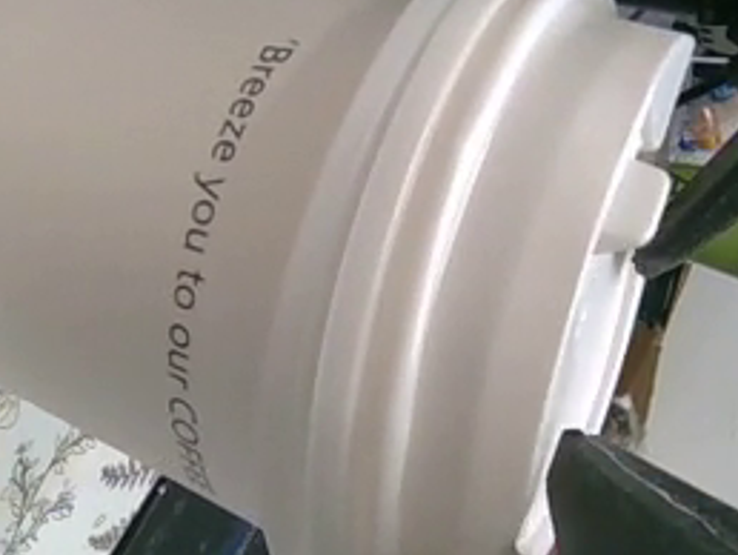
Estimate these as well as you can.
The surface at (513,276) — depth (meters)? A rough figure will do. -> The surface at (513,276) sits 0.12 meters from the camera.
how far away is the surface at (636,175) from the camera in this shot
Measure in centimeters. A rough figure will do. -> From the viewpoint of this photo, the surface at (636,175) is 13 centimeters away.
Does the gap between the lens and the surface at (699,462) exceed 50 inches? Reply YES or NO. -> YES
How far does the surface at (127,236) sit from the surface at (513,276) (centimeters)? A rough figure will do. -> The estimated distance from the surface at (127,236) to the surface at (513,276) is 5 centimeters.
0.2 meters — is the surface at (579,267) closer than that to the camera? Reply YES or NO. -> YES
